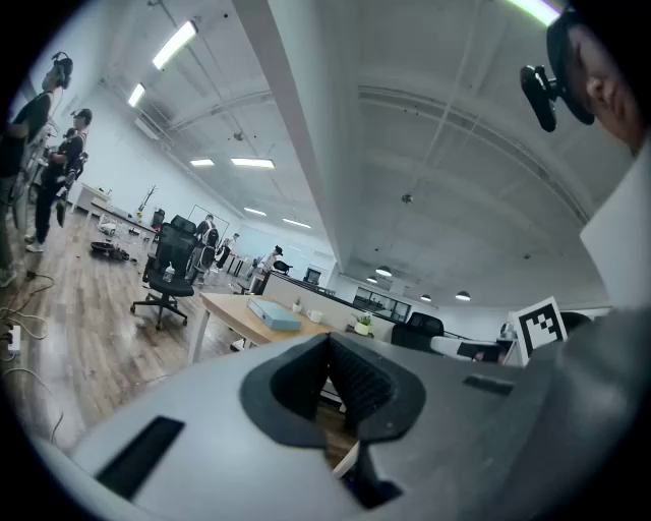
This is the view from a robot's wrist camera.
Which one is closer to the lens, the point at 435,266 or the point at 195,355, in this image?

The point at 195,355, I think.

What distance separates the point at 454,273 from the camera?

Close to 496cm.

So how far away from us is the point at 403,291 in this picture?

Approximately 632cm.

Kindly provide the distance between the point at 435,266 and the point at 411,158.

It comes to 457cm.

Of the point at 387,215 and the point at 411,158, which one is farther from the camera?

Probably the point at 387,215.

How far does the point at 309,246 lie from the point of view of this shot?

The camera is 604cm from the point at 309,246.

